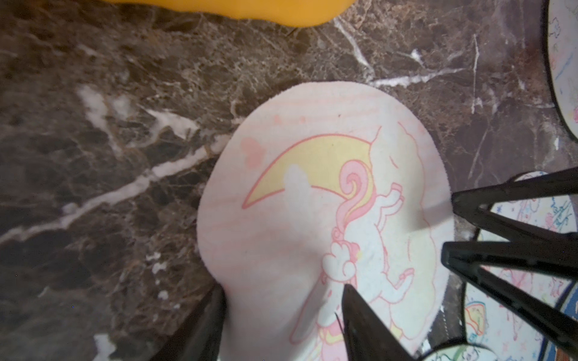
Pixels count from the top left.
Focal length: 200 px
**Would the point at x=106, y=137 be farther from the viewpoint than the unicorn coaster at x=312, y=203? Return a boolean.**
False

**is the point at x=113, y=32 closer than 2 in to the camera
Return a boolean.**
False

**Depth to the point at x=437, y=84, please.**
About 14.1 cm.

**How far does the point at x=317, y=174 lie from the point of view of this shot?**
That's 11.0 cm.

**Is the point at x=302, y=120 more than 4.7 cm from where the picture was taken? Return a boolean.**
True

